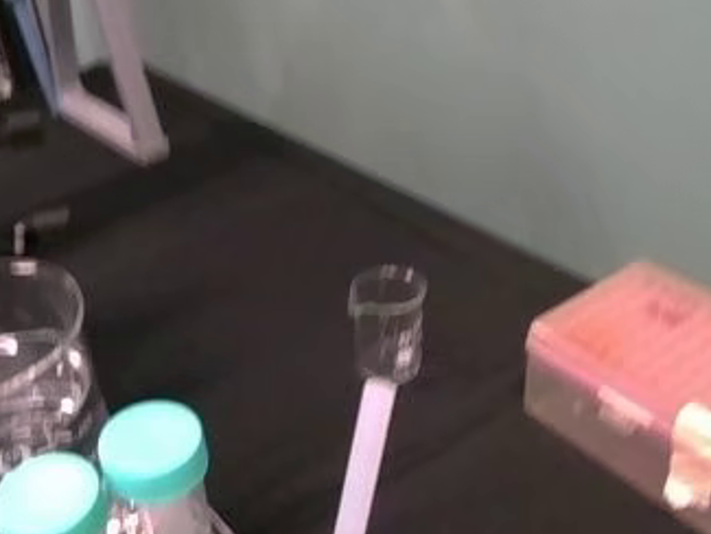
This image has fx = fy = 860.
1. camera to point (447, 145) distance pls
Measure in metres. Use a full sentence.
In this image, the depth of point (447, 145) is roughly 1.002 m.
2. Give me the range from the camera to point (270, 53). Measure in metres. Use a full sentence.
From the lens, point (270, 53) is about 1.192 m away.
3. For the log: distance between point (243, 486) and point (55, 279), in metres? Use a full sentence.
Point (243, 486) and point (55, 279) are 0.140 m apart.
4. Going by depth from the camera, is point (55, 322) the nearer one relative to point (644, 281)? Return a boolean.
True
